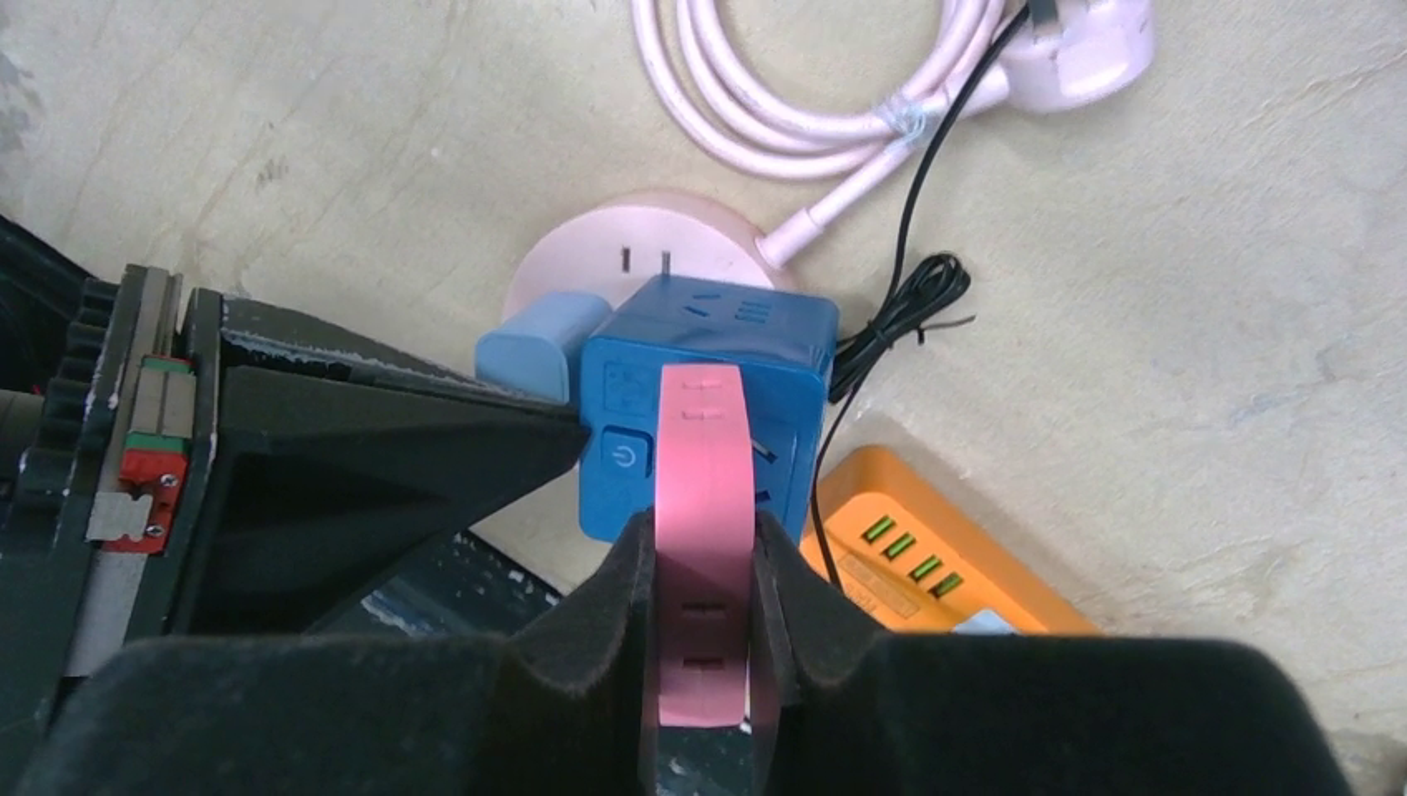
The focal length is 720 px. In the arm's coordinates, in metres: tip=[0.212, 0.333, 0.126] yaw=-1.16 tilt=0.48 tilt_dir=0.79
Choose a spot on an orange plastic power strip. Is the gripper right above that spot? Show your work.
Orange plastic power strip: pixel (929, 576)
Spot straight below the gripper: (774, 364)
Error right in the image ≈ 0.058 m
Error up in the image ≈ -0.062 m
Image right, in the arm's axes = (cos(yaw), sin(yaw)) = (cos(-1.16), sin(-1.16)) = (0.399, -0.917)
Image up, in the arm's axes = (-sin(yaw), cos(yaw)) = (0.917, 0.399)
Move = error right × image right + error up × image up = 0.058 × (0.399, -0.917) + (-0.062) × (0.917, 0.399) = (-0.034, -0.078) m
New position = tip + move = (0.212, 0.333) + (-0.034, -0.078) = (0.178, 0.255) m
Distance to move = √((-0.034)² + (-0.078)²) = 0.085 m
Lined up (within 0.02 m)? 0.085 ≥ 0.02, so no
